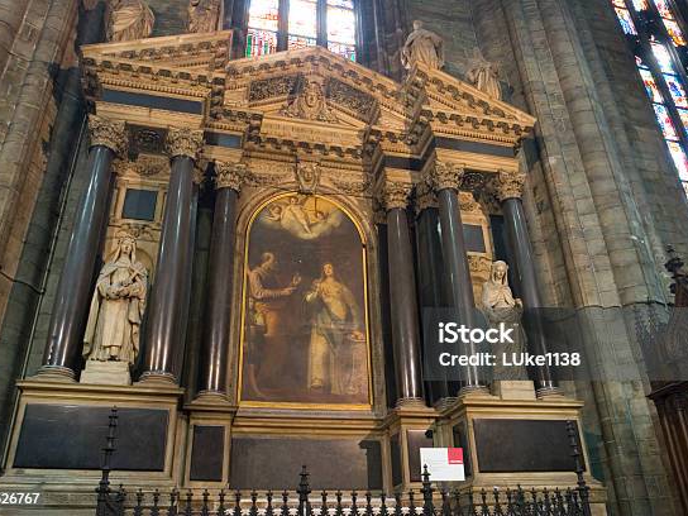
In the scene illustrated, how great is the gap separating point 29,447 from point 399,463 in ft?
16.4

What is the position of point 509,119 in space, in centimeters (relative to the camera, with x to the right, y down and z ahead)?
(315, -264, 1157)

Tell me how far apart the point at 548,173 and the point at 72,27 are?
30.9 feet

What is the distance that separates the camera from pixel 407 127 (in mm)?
11879

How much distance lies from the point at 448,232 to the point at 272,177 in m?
3.50

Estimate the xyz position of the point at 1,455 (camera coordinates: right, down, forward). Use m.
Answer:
(-4.56, 2.64, 8.19)

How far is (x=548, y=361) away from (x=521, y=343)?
1.64 ft

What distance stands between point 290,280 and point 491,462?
4.49m

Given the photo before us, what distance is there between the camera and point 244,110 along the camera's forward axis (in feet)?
35.4

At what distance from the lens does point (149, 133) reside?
10.3 m

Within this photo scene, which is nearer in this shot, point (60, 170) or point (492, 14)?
point (60, 170)

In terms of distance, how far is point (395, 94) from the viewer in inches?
479

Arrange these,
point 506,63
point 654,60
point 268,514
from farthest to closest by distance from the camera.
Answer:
1. point 654,60
2. point 506,63
3. point 268,514

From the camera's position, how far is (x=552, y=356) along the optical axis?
10.0 m

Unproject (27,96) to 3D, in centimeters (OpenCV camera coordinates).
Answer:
(-510, -260, 988)

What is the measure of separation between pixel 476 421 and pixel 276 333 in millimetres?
3544

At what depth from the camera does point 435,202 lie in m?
11.3

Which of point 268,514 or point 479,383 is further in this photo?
point 479,383

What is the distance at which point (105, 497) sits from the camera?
528 centimetres

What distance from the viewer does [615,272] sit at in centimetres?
1076

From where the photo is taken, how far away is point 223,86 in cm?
1053

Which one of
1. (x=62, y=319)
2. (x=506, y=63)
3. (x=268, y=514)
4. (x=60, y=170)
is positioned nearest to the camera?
(x=268, y=514)

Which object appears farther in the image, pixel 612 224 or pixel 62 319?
pixel 612 224
